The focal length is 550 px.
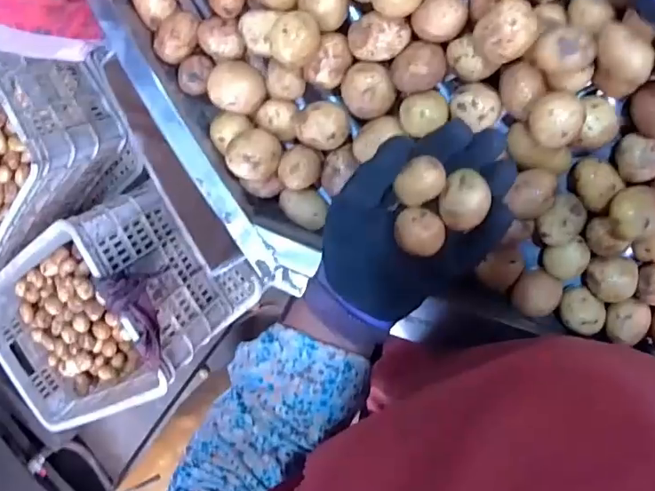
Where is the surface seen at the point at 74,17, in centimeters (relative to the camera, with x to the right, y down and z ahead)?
(-28.0, -22.5, 49.8)

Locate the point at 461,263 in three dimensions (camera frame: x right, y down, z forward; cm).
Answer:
(8.8, 1.2, 35.3)

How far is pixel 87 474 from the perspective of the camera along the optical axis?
80.57 inches

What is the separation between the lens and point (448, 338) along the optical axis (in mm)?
464

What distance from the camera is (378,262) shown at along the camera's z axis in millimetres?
347

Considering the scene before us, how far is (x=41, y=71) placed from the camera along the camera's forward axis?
0.969m

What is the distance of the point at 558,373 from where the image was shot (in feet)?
0.851

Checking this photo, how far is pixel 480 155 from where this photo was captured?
321mm

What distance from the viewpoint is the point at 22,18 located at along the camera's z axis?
43.5cm

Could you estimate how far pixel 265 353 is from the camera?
0.351m

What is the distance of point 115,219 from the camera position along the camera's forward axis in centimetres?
97.7

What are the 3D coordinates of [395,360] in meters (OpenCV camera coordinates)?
(0.059, 0.105, 0.488)
